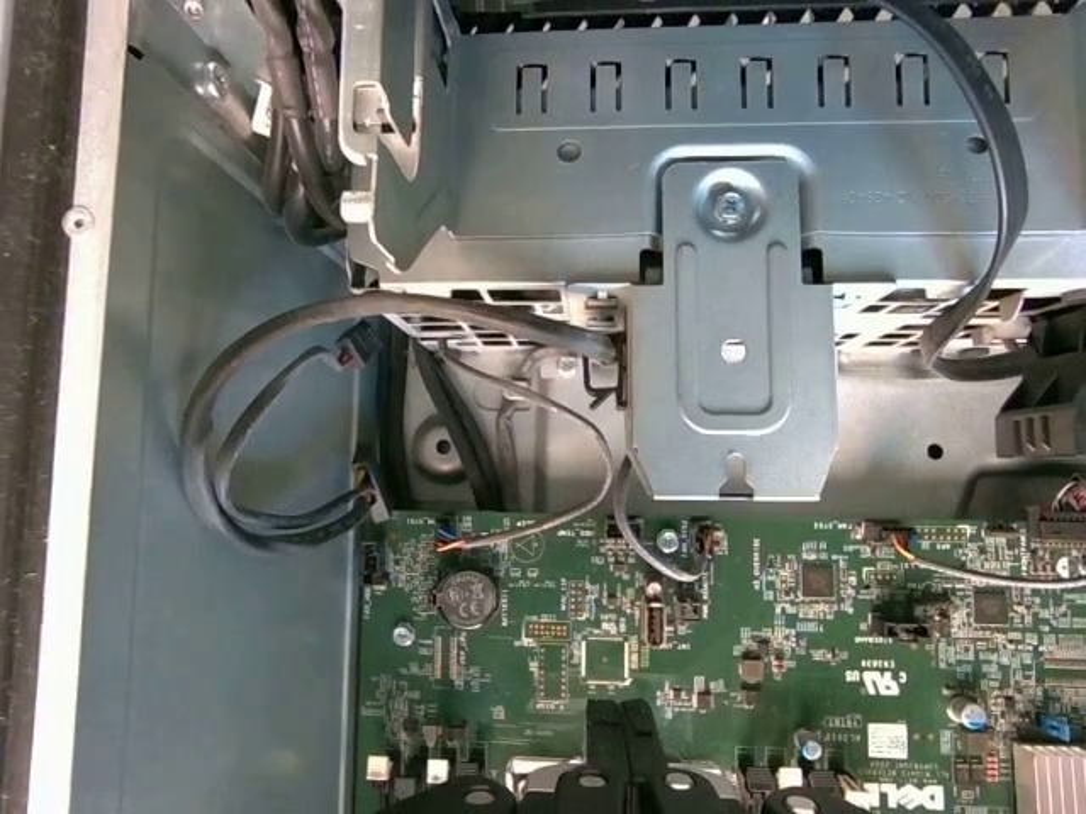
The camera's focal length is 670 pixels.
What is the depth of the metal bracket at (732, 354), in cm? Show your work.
True size ~ 8.2 cm
Edges: (732, 163), (732, 497)
Apparent size = 497 - 163 = 334 px
Depth = focal length * true size / apparent size = 670 * 8.2 / 334 = 16.4 cm
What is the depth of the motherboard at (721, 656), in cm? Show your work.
True size ~ 8.7 cm
Edges: (721, 518), (721, 770)
Apparent size = 770 - 518 = 252 px
Depth = focal length * true size / apparent size = 670 * 8.7 / 252 = 23.1 cm
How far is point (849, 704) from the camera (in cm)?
22.9
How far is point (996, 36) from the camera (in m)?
0.16
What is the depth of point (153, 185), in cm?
13.2
